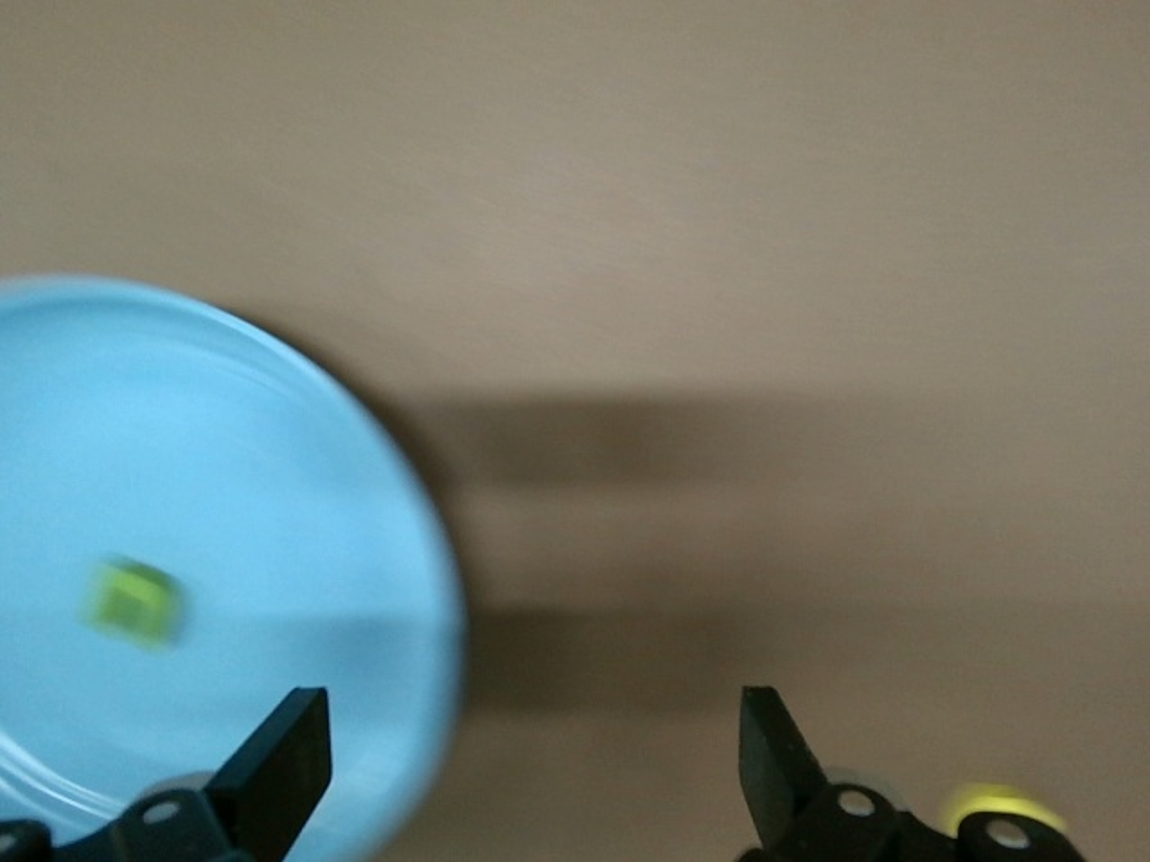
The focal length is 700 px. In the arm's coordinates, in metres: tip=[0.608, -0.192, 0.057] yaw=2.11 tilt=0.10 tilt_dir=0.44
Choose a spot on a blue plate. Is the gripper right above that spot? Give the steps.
Blue plate: pixel (221, 543)
Going straight down, the gripper lands at: (550, 595)
Error right in the picture ≈ -0.102 m
Error up in the picture ≈ 0.021 m
Picture right, in the arm's axes = (cos(yaw), sin(yaw)) = (cos(2.11), sin(2.11)) = (-0.513, 0.858)
Picture up, in the arm's axes = (-sin(yaw), cos(yaw)) = (-0.858, -0.513)
Move = error right * picture right + error up * picture up = -0.102 * (-0.513, 0.858) + 0.021 * (-0.858, -0.513) = (0.034, -0.098) m
Target = tip + move = (0.608, -0.192) + (0.034, -0.098) = (0.642, -0.290) m
Length of the move = sqrt(0.034^2 + (-0.098)^2) = 0.104 m
Lined up (within 0.02 m)? 0.104 >= 0.02, so no
